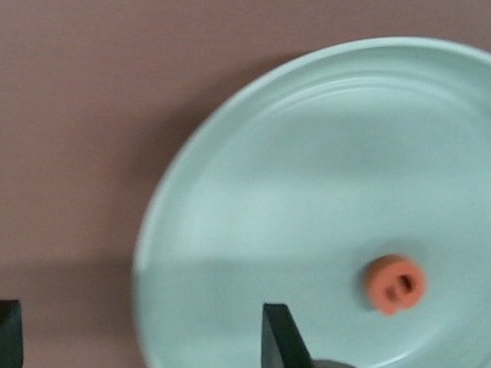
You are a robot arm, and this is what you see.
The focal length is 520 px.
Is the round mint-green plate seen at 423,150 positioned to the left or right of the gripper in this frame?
Right, as far as I can tell.
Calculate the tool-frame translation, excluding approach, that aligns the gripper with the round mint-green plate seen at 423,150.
Move the gripper 116 mm right and 47 mm up.
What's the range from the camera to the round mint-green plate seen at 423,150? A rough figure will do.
Looks like 220 mm.
